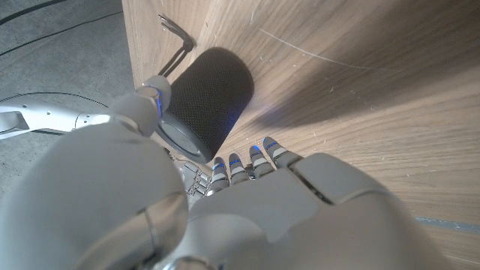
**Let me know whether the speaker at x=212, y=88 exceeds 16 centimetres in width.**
no

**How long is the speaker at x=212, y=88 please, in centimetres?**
11.4 centimetres

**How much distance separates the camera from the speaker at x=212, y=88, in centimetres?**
16.4 centimetres

